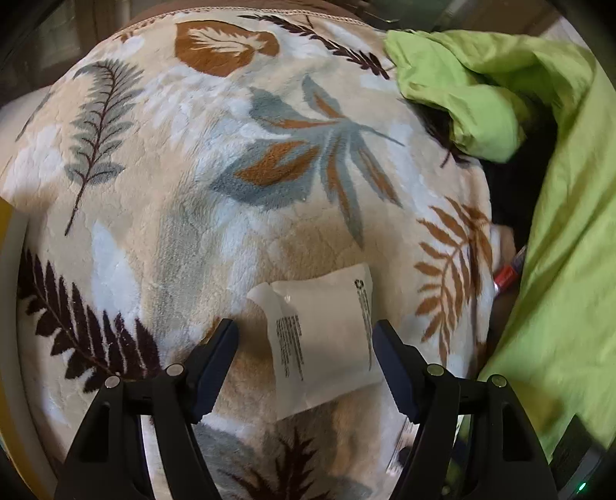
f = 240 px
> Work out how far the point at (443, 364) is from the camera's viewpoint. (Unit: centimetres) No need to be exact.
16 cm
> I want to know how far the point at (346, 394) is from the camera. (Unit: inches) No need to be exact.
5 in
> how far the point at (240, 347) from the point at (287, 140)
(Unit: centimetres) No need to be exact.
14 cm
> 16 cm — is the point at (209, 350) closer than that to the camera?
yes
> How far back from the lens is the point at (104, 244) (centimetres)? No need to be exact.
10 cm
